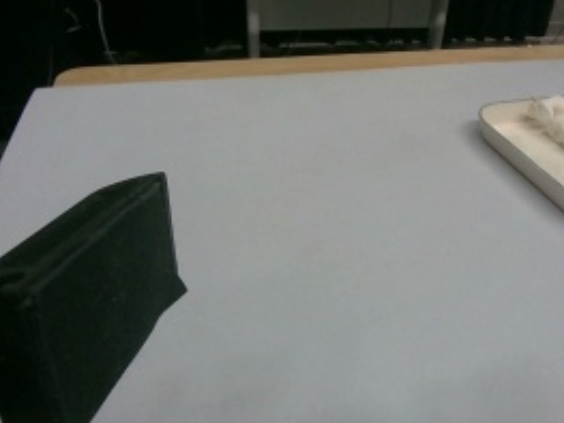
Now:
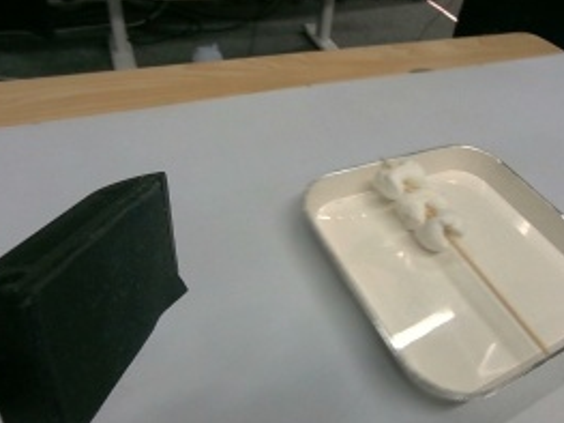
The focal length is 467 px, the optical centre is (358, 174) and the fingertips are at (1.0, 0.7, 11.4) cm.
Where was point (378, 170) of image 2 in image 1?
[531, 104]
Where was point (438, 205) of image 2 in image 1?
out of view
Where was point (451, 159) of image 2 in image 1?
out of view
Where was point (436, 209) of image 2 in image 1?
out of view
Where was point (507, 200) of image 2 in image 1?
out of view
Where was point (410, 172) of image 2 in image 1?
[557, 103]
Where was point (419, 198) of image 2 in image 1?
out of view
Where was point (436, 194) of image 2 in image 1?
out of view
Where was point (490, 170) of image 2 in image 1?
out of view
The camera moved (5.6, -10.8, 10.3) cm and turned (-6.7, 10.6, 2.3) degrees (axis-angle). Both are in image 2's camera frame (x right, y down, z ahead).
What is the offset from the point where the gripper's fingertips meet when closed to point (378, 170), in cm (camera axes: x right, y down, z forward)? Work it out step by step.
Match in image 1: (531, 104)
Lens distortion: small
With the camera's turn undone = (531, 104) rotated by (6.7, -10.6, -2.3) degrees = (437, 47)
Disparity in y = 47 - 170 = -123 px
Pixels from centre = 47 - 174 = -127 px
Depth = (focal length * move down - pixels from centre * move ahead) / disparity = (467 * (-10.8) - (-127) * 10.3) / (-123) = (-5043.6 - (-1308.1)) / (-123) = -3735.5 / (-123) = 30.4 cm
Right of the camera = (x - centre x) * depth / focal length = (378 - 358) * 30.4 / 467 = 1.3 cm
Down from the camera = (y - centre y) * depth / focal length = (170 - 174) * 30.4 / 467 = -0.3 cm
From the fingertips = (right, down, depth) - fingertips = (1.3, -0.3, 30.4) - (1.0, 0.7, 11.4) = (0.3, -1.0, 19.0) cm
Would the fingertips close on that exact spot? no
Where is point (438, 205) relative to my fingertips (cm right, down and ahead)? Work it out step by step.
Match in image 1: out of view, so can't triangulate
Depth ~ 28.5 cm
Right of the camera = (x - centre x) * depth / focal length = (438 - 358) * 28.5 / 467 = 4.9 cm
Down from the camera = (y - centre y) * depth / focal length = (205 - 174) * 28.5 / 467 = 1.9 cm
From the fingertips = (right, down, depth) - fingertips = (4.9, 1.9, 28.5) - (1.0, 0.7, 11.4) = (3.9, 1.2, 17.1) cm
Would the fingertips close on that exact spot? no
